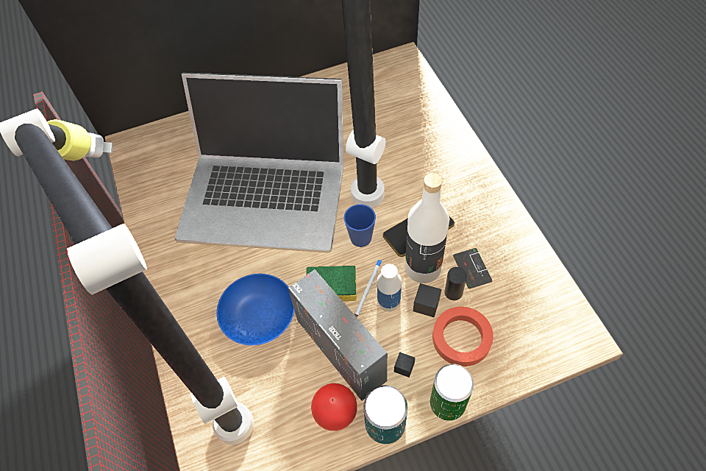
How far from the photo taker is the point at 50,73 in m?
2.801

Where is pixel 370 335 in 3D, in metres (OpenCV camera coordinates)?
(0.030, 0.172, 1.035)

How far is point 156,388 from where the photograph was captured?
56.51 inches

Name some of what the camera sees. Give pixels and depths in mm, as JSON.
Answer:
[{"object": "cube", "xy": [426, 300], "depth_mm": 1179}, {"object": "bottle", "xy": [426, 233], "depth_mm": 1089}]

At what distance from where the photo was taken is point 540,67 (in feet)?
8.799

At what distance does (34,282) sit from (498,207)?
1743 mm

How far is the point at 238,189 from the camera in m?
1.383

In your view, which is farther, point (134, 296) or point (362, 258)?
point (362, 258)

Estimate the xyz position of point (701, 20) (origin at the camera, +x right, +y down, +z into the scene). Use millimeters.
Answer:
(1612, -992, 2796)

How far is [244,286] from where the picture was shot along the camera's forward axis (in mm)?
1240

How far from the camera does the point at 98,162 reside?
250.2cm

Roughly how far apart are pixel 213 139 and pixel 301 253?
352mm

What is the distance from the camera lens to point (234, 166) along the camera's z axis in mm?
1419

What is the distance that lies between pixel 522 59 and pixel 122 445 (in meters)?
2.331

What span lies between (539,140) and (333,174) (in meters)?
1.361

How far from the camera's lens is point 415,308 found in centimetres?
120.0

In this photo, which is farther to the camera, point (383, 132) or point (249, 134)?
point (383, 132)

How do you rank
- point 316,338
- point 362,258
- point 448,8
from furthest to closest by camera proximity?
point 448,8
point 362,258
point 316,338
